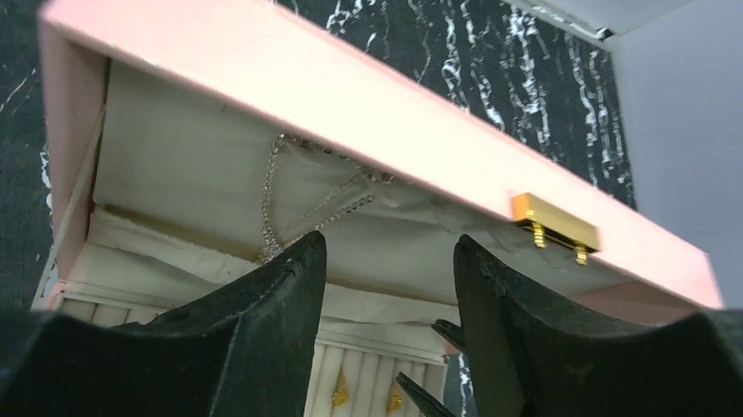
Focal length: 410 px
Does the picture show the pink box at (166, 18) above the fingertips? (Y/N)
Y
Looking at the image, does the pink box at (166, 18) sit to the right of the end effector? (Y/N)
N
